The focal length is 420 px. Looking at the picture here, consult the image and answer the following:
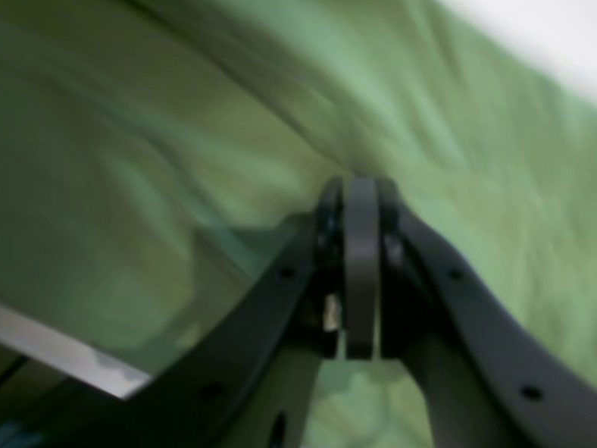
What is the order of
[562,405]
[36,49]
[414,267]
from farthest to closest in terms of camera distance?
1. [36,49]
2. [414,267]
3. [562,405]

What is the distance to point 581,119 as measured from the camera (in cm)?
18.5

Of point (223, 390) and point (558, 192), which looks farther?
point (558, 192)

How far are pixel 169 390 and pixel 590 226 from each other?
21.0cm

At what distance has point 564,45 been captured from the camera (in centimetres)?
18.3

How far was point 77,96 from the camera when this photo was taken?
6.77 inches

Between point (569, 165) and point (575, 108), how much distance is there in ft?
0.092

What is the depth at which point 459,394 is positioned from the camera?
6.5cm

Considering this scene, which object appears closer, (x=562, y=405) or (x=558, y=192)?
(x=562, y=405)

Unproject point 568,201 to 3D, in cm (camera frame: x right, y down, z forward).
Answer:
(13.3, -1.2, 18.7)

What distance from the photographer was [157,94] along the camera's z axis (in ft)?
0.535

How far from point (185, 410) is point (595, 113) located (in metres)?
0.220

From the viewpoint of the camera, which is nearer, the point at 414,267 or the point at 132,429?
the point at 132,429

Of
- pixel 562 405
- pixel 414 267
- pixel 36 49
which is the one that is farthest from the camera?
pixel 36 49

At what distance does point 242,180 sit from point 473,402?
0.122m

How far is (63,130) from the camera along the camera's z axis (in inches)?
6.88

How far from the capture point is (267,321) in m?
0.072

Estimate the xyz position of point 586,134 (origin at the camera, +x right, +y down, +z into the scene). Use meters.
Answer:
(0.141, -0.044, 0.185)

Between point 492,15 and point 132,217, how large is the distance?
0.178 meters

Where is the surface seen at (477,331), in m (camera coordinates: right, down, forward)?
(0.029, 0.017, 0.063)

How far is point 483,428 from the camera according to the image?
0.186 feet

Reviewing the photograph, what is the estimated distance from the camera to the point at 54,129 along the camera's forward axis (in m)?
0.175

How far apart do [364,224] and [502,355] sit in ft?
0.141
